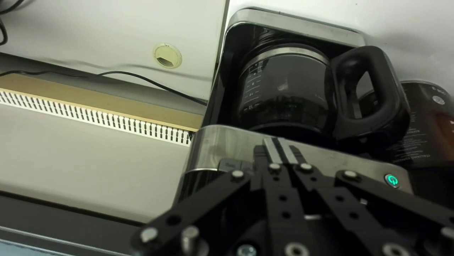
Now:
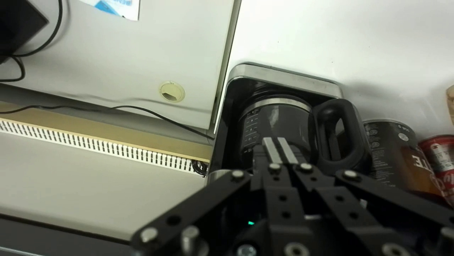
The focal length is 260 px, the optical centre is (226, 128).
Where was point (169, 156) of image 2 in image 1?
[164, 127]
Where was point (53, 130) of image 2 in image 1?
[37, 97]
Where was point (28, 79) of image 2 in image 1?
[12, 43]
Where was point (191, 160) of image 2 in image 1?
[189, 132]
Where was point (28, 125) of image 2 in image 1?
[10, 92]
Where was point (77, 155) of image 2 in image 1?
[66, 126]
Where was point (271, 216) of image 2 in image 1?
on the gripper
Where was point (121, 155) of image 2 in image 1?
[112, 126]
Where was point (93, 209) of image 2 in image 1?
[80, 182]
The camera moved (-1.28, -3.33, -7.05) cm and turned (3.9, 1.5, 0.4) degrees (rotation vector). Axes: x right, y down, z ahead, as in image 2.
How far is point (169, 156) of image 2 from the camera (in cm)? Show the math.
In image 1: (164, 127)
Lens distortion: small
Corrected for the turn = (164, 127) rotated by (-3.9, -1.5, -0.4) degrees = (157, 145)
Parallax in x = 157 - 169 = -12 px
Pixels from centre = 157 - 226 = -69 px
Depth = (focal length * move right - pixels from centre * move ahead) / parallax = (260 * (-1.28) - (-69) * (-7.05)) / (-12) = (-332.8 - 486.45) / (-12) = -819.25 / (-12) = 68.3 cm
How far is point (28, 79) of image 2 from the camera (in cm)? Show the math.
In image 1: (12, 43)
Lens distortion: small
Corrected for the turn = (12, 43) rotated by (-3.9, -1.5, -0.4) degrees = (4, 62)
Parallax in x = 4 - 28 = -24 px
Pixels from centre = 4 - 226 = -222 px
Depth = (focal length * move right - pixels from centre * move ahead) / parallax = (260 * (-1.28) - (-222) * (-7.05)) / (-24) = (-332.8 - 1565.1) / (-24) = -1897.9 / (-24) = 79.1 cm
